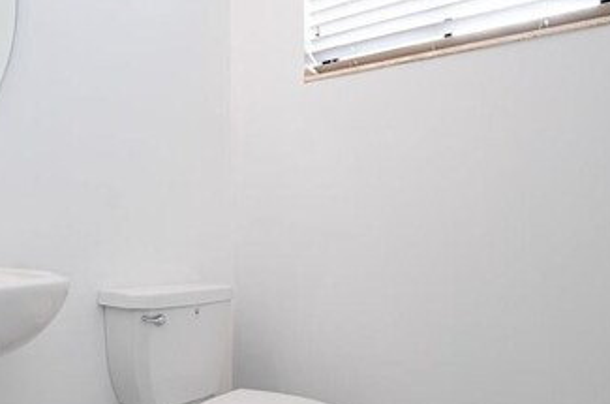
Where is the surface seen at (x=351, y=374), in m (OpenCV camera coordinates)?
(0.14, 0.55, 1.54)

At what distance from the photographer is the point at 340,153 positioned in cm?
162

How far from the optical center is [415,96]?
151 centimetres

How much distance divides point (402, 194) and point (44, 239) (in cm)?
99

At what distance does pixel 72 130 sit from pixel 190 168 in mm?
439

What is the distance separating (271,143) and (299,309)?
0.58m

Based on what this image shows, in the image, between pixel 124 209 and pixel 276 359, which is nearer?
pixel 124 209

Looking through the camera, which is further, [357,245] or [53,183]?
[357,245]

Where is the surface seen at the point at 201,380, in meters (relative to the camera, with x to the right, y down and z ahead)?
(-0.30, 0.52, 1.39)

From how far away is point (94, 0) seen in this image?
140 centimetres

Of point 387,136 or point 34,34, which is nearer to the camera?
point 34,34

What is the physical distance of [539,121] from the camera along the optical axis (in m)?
1.35

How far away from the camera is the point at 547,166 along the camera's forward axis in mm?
1336

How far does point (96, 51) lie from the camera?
138 cm

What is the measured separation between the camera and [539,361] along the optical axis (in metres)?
1.30

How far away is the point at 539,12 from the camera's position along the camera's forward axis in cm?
140

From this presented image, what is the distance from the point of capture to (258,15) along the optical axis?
1.83 meters

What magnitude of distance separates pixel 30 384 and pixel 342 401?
917mm

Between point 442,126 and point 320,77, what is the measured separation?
44 cm

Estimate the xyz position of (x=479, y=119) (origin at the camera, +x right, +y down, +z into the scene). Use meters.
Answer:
(0.46, -0.21, 1.42)

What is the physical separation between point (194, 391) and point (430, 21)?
49.6 inches
